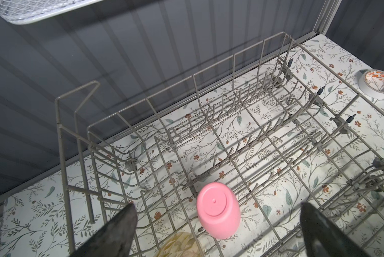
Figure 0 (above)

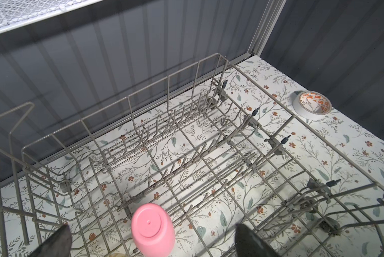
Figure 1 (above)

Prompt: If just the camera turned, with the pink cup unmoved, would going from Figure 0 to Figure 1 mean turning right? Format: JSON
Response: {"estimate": "yes"}

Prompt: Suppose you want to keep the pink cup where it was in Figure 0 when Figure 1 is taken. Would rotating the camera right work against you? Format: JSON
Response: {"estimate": "yes"}

